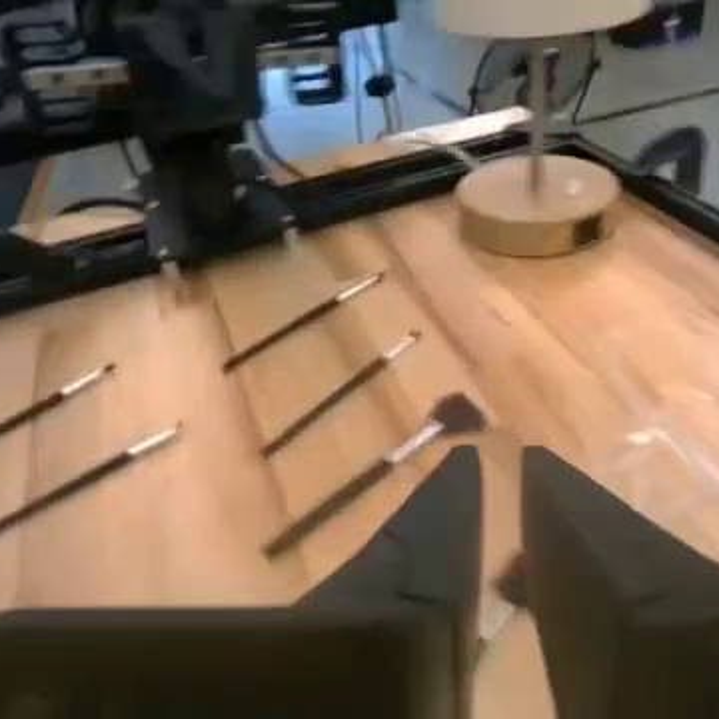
Compute the distance between the fingertips and the thin brush seen at (54, 400). Report lengths in centimeters.
Answer:
Around 42.4 centimeters, I'd say.
The comb-tipped brush seen at (458, 418) within 43 centimeters of the fingers' ends? Return a boolean.
Answer:
True
